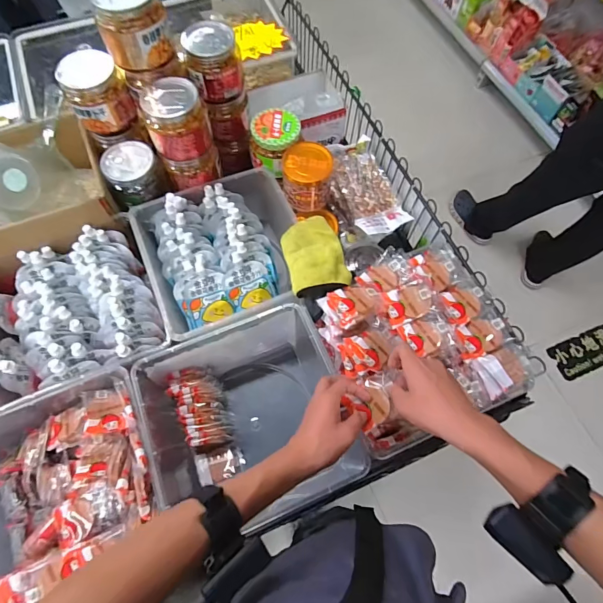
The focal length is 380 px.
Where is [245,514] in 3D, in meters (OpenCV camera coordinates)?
(-0.057, 0.219, 0.390)

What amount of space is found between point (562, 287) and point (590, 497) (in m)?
1.28

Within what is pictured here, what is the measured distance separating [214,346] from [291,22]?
2.847 ft

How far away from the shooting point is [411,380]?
466 mm

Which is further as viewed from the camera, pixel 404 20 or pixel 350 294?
pixel 404 20

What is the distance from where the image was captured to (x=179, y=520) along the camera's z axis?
0.36 m

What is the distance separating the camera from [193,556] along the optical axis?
344 millimetres

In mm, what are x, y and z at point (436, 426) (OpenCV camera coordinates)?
(153, 142, 431)

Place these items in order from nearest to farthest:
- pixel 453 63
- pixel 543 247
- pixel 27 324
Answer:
pixel 27 324 < pixel 543 247 < pixel 453 63

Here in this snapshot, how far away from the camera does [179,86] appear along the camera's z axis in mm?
653

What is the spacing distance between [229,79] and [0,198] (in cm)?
47.6

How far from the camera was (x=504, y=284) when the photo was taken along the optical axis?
1.50m

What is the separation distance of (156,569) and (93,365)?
411 millimetres

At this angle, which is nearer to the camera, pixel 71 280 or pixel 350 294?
pixel 350 294

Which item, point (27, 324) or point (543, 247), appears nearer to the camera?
point (27, 324)

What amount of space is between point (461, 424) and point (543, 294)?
1249 millimetres

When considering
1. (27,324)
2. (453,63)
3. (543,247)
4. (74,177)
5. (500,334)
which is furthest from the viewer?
(453,63)

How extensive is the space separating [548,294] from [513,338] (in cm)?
99.9

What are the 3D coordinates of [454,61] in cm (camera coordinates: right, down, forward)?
(75.5, -118.0, 186.9)

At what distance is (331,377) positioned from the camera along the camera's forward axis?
54.1 centimetres

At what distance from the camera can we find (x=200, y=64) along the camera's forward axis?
27.78 inches

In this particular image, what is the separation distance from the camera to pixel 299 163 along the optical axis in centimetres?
72.7

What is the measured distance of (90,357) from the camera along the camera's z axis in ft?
2.14
